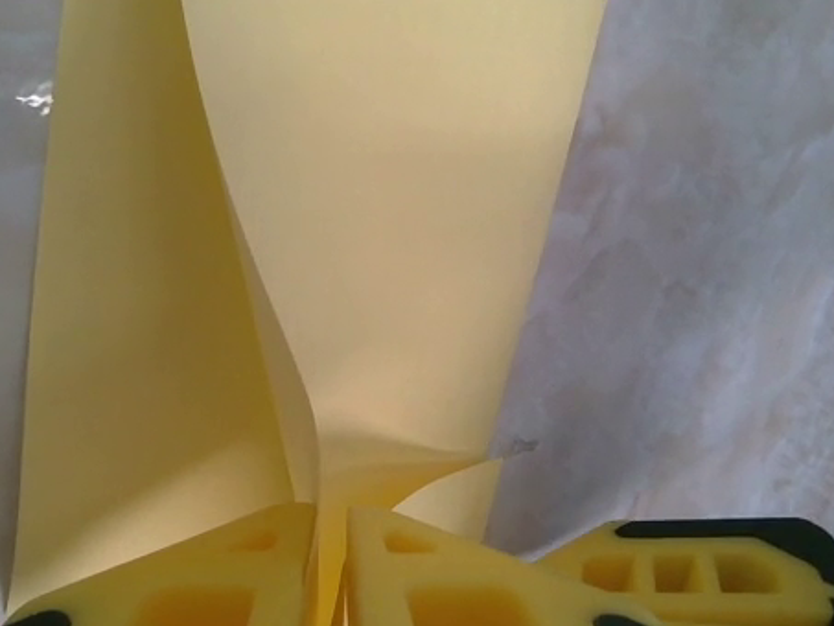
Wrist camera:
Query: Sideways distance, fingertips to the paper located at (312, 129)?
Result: 0.3 centimeters left
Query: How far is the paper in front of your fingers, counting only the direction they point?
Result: 3.3 centimeters
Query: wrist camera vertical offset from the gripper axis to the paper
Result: 4.5 centimeters up
